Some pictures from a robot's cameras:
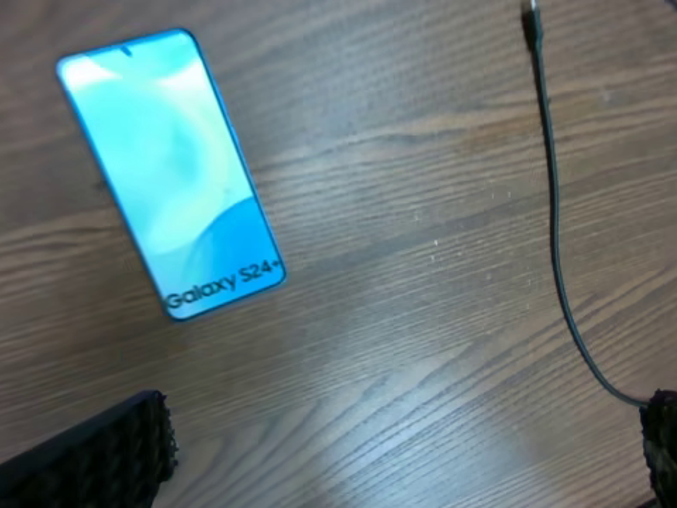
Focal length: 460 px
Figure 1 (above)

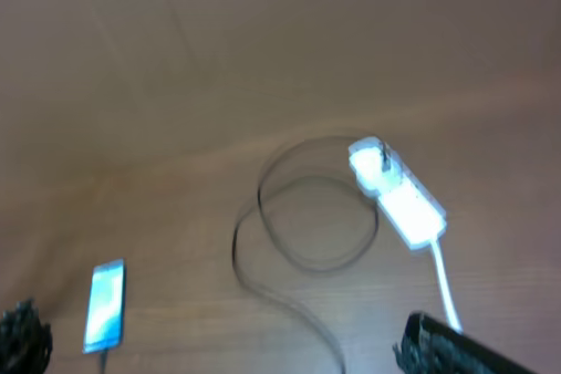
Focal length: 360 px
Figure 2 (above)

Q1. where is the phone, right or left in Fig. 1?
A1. Left.

